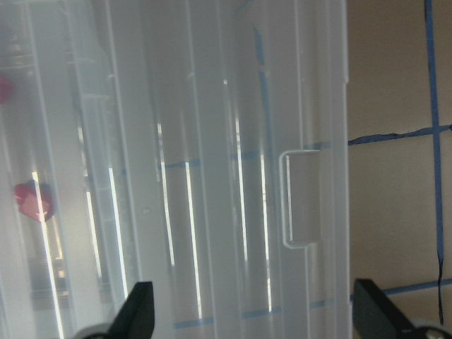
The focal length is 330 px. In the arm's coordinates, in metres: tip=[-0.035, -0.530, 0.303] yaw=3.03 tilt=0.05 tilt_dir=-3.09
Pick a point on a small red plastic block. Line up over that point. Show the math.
Small red plastic block: pixel (7, 87)
Going straight down, the gripper lands at: (225, 192)
Offset right in the picture ≈ -0.280 m
Offset up in the picture ≈ 0.148 m
Picture right, in the arm's axes = (cos(yaw), sin(yaw)) = (cos(3.03), sin(3.03)) = (-0.994, 0.111)
Picture up, in the arm's axes = (-sin(yaw), cos(yaw)) = (-0.111, -0.994)
Move = offset right · picture right + offset up · picture up = -0.280 · (-0.994, 0.111) + 0.148 · (-0.111, -0.994) = (0.262, -0.178) m
New position = tip + move = (-0.035, -0.530) + (0.262, -0.178) = (0.227, -0.708) m
Length of the move = √(0.262² + (-0.178)²) = 0.317 m
Already lined up (within 0.02 m)? 0.317 ≥ 0.02, so no
